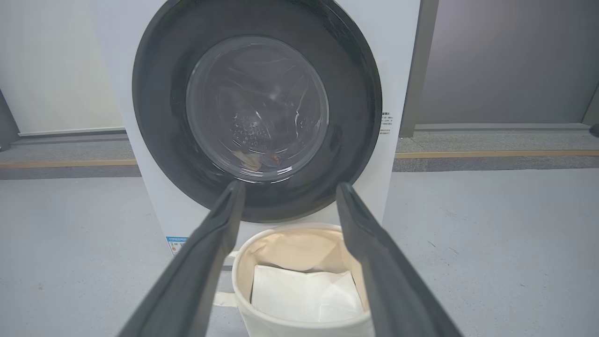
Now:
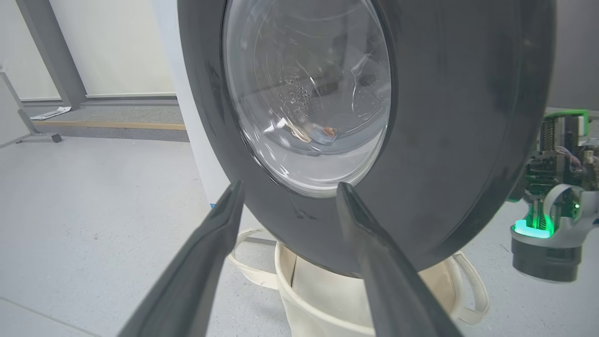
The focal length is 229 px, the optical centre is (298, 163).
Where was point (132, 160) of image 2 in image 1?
[75, 201]
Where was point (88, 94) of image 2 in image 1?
[21, 133]
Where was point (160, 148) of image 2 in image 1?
[107, 185]
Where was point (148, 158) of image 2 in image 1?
[93, 197]
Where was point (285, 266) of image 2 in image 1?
[242, 285]
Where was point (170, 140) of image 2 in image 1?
[118, 176]
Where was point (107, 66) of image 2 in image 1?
[45, 102]
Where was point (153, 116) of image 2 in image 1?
[98, 152]
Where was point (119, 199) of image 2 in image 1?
[63, 244]
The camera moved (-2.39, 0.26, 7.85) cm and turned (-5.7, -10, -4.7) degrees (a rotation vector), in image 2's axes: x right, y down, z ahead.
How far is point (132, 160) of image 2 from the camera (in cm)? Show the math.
In image 1: (75, 201)
Lens distortion: too large to triangulate
Depth by eye ~ 120.9 cm
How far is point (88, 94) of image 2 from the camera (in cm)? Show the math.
In image 1: (21, 133)
Lens distortion: too large to triangulate
Depth by eye ~ 172.9 cm
